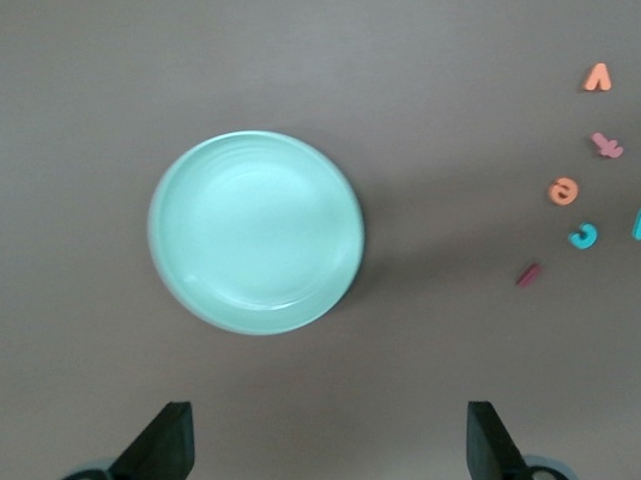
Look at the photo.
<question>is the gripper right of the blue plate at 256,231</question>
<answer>yes</answer>
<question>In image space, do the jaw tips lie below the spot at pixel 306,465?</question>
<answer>No.</answer>
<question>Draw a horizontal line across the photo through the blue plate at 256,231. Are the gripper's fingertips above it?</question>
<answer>No.</answer>
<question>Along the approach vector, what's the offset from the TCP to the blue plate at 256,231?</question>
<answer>Approximately 29.7 centimeters.</answer>
